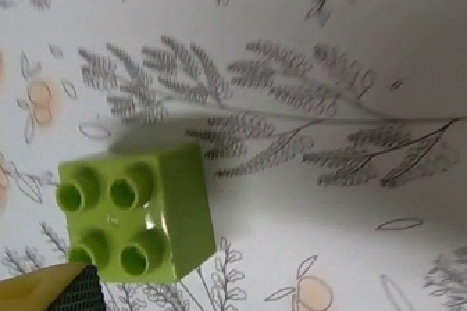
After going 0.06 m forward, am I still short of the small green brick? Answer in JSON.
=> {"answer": false}
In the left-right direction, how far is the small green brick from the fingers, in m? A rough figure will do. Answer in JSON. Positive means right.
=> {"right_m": -0.04}
